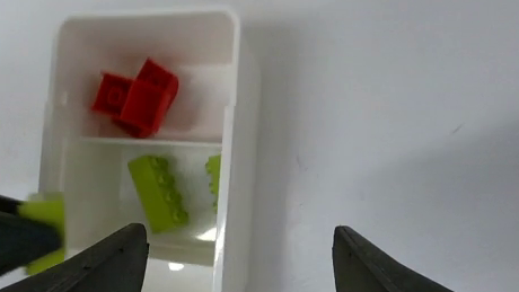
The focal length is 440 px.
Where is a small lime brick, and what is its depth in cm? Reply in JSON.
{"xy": [152, 179], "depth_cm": 36.0}
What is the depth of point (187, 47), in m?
0.35
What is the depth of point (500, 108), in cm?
32.8
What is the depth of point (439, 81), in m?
0.34
